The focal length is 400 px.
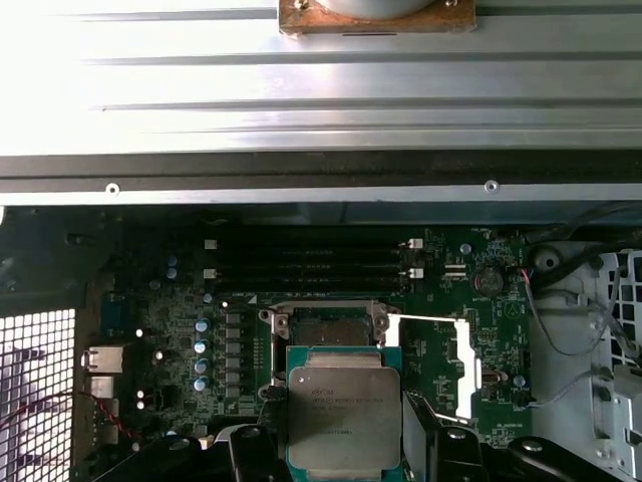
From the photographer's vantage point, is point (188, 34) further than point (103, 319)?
Yes

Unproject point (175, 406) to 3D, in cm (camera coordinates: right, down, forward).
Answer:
(-10.5, 11.5, 28.4)

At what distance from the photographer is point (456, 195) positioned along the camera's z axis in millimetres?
142

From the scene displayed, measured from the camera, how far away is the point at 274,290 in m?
0.288

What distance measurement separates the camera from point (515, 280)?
0.288 metres

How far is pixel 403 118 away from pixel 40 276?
26.8 centimetres

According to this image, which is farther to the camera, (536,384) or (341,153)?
(536,384)

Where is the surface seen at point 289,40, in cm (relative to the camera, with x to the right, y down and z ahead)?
(-2.7, -16.9, 32.5)

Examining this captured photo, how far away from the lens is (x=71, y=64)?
0.328 m

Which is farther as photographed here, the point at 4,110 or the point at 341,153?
the point at 4,110

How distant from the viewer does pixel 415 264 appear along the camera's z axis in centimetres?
27.8

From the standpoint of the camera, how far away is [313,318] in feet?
0.936

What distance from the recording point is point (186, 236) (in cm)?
29.3

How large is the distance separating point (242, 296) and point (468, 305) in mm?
165

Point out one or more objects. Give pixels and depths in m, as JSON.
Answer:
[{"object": "cpu", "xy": [343, 416], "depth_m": 0.144}]

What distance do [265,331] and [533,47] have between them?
31.0 cm

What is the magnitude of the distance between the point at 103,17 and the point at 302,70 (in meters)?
0.176

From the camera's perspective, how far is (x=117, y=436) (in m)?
0.269
